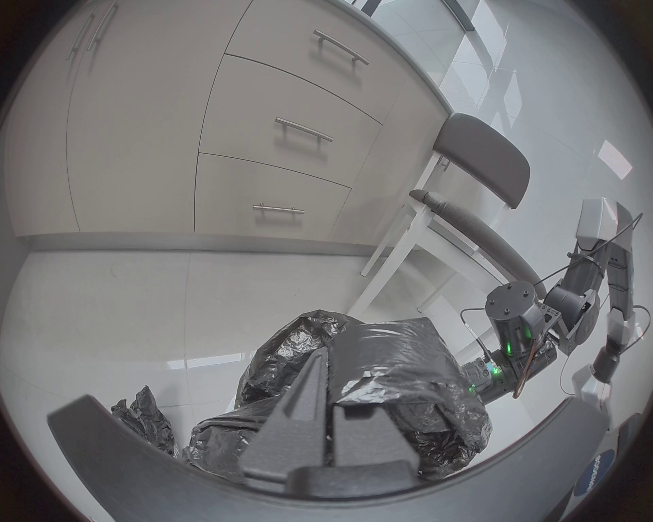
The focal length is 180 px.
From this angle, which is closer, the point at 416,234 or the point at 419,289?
the point at 416,234

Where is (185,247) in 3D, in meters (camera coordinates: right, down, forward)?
(-0.471, -0.045, 0.490)

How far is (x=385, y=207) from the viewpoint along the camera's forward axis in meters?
0.690

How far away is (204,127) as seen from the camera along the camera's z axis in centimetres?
27.1

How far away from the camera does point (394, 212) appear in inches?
29.23

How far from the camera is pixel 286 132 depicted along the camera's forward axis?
359mm

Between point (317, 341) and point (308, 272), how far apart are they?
57.5 centimetres

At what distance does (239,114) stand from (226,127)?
0.134ft

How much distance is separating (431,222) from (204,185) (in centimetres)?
50.8

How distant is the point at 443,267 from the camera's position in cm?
101.5

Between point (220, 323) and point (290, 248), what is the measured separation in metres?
0.399

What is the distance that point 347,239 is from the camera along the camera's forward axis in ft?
2.384

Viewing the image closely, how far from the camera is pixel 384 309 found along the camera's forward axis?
26.84 inches

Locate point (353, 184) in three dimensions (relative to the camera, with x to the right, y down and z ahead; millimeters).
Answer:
(89, -253, 551)

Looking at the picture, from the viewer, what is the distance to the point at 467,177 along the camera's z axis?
78.8cm

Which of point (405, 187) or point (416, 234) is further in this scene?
point (405, 187)

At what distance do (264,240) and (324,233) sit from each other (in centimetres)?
22.6

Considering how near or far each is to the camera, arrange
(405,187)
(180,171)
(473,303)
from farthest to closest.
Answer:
(473,303) > (405,187) > (180,171)

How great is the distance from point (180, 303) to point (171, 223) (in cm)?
21.2

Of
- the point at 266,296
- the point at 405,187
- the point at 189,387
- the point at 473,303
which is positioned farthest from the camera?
the point at 473,303

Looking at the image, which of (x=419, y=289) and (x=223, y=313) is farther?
(x=419, y=289)

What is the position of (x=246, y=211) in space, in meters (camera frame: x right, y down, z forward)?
(-0.224, -0.139, 0.459)

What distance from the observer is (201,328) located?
1.157 feet
